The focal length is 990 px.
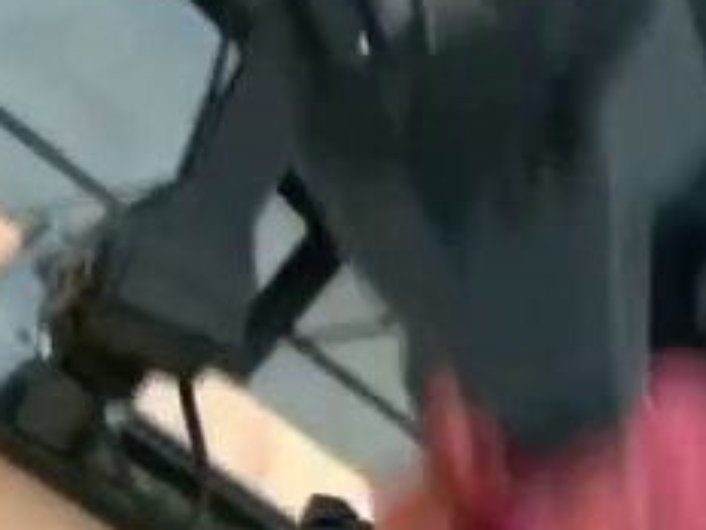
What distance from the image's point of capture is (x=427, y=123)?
0.140 meters

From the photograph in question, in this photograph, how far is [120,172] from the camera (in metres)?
2.652

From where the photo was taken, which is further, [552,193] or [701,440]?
[552,193]

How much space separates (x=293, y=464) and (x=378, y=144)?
1.803 feet

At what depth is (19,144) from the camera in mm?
2503

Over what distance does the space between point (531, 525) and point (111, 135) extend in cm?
277.7

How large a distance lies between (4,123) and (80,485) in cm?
212.0

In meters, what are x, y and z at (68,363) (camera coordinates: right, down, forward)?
(-0.147, 0.054, 0.550)

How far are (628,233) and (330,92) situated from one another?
0.175 feet

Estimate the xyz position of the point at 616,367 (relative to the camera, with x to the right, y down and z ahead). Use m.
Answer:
(0.025, 0.010, 0.092)

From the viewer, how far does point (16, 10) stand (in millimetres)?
2976

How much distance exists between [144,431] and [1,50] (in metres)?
2.372

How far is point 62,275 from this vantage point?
0.552m

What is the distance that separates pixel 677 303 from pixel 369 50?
0.066 metres

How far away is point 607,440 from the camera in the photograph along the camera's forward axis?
0.280 feet

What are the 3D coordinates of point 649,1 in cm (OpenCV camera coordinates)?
(4.1, -3.6, 13.4)

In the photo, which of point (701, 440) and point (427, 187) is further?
point (427, 187)

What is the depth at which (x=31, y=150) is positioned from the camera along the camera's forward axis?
8.255 ft

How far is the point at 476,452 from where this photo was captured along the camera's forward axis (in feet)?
0.302

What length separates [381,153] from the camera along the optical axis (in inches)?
5.62
